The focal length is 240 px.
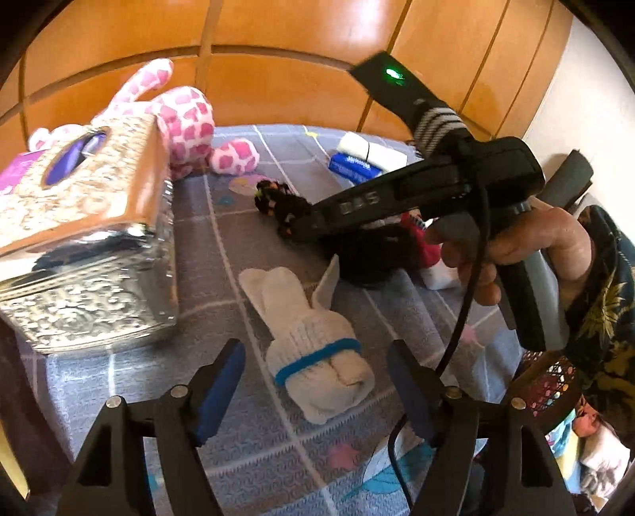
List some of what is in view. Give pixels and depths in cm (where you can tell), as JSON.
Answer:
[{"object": "blue cuff band", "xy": [318, 349]}, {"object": "grey checked cloth", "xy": [254, 445], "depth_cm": 11.7}]

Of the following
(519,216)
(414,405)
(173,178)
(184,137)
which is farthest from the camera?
(173,178)

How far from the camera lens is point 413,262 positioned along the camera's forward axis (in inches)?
8.87

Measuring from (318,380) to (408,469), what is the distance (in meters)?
0.102

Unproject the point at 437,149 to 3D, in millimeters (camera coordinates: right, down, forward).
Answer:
(65, -69, 106)

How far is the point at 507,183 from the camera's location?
3.44 inches

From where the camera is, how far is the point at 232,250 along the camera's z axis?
0.205 meters

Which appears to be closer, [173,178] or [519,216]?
[519,216]

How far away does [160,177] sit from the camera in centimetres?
10.8

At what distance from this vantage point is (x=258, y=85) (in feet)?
1.170

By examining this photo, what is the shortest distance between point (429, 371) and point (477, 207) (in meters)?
0.084

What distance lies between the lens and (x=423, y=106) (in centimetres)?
10.3

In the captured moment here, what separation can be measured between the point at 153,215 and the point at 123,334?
76 millimetres

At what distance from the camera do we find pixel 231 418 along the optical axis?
124 millimetres

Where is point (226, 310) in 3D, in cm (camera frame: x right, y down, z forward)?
(-6.5, 2.4, 16.9)

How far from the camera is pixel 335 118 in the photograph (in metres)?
0.492

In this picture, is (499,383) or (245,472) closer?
(245,472)
